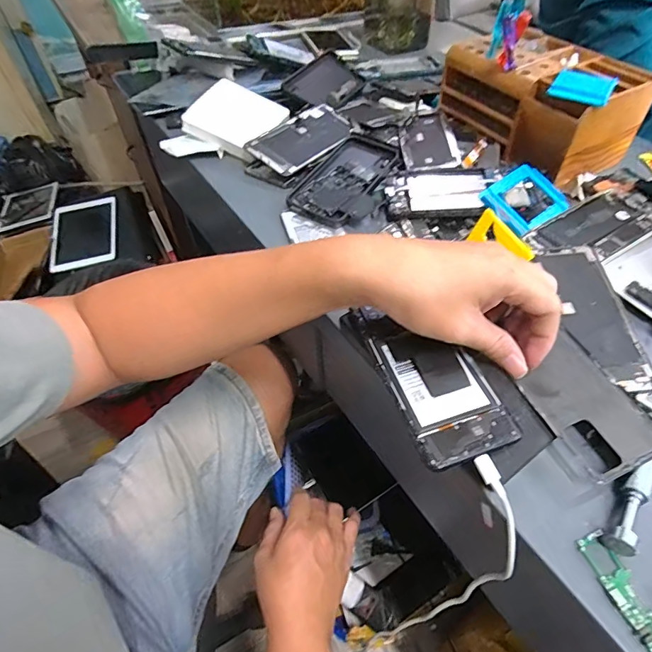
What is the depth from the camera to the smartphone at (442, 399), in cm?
32.3
